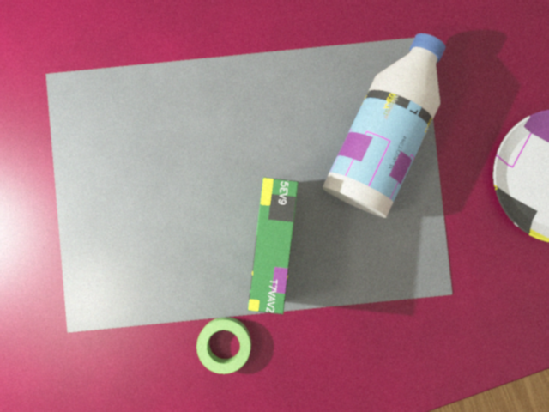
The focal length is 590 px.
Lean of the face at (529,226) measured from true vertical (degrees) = 59
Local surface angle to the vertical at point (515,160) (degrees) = 90
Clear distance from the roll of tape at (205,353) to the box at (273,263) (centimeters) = 2.5
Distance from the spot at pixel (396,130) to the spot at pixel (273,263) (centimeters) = 16.0
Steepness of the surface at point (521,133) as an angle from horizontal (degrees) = 29
